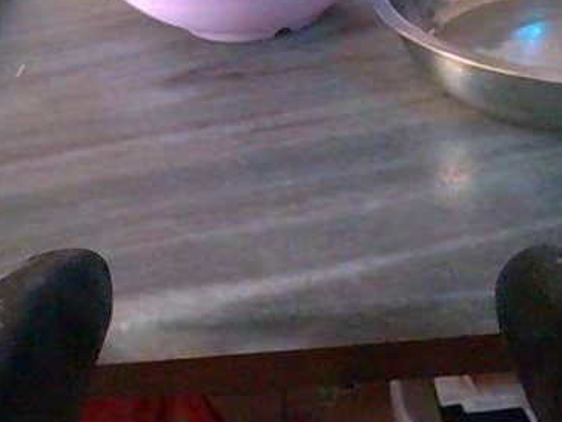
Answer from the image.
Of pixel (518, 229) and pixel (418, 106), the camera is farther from pixel (418, 106).
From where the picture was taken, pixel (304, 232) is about 0.166 m away.
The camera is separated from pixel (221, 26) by 0.235 m.
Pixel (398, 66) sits 0.224 m from the camera.
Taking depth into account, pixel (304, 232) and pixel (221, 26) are 0.105 m apart.
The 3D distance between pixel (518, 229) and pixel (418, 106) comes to 0.061 m.
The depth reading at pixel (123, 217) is 0.180 m.
